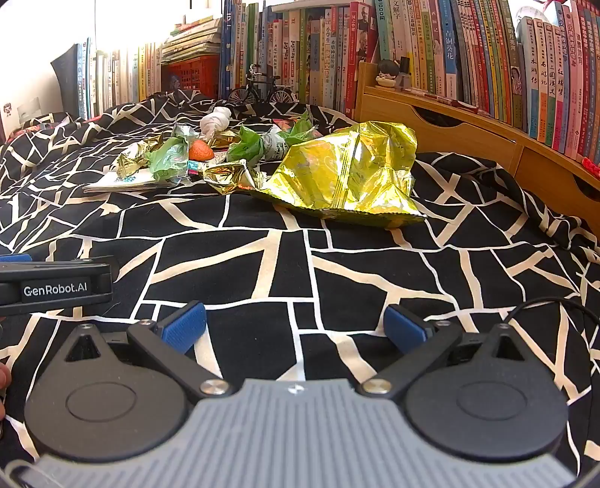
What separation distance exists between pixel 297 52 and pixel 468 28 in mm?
307

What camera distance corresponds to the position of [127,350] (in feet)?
0.245

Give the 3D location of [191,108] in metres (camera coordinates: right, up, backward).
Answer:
(-0.229, 0.285, -0.526)

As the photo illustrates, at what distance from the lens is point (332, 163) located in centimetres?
23.2

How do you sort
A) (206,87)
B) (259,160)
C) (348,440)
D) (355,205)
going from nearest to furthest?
1. (348,440)
2. (355,205)
3. (259,160)
4. (206,87)

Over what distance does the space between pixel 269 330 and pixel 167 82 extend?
769 mm

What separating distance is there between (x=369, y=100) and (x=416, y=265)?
28.7 centimetres

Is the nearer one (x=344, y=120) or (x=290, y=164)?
(x=290, y=164)

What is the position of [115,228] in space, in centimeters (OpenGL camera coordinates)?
(-15.5, 1.0, -20.3)

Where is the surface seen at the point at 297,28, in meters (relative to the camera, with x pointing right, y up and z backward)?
(0.000, 0.389, -0.406)

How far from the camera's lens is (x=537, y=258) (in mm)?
189

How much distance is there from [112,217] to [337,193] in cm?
19.9

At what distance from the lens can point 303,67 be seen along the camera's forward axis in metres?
0.448

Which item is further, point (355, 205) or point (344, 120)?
point (344, 120)

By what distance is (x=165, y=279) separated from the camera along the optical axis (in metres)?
0.165

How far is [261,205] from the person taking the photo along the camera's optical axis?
0.757 ft

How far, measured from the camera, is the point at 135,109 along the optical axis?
0.469m

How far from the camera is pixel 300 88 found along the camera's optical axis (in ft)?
1.550

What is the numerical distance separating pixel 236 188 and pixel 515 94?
39.0cm

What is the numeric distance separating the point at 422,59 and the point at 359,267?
1.186ft

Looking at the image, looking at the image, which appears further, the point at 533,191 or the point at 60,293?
the point at 533,191

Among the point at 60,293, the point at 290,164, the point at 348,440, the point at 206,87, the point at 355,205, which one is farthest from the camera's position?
the point at 206,87

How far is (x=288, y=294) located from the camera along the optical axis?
0.523 ft
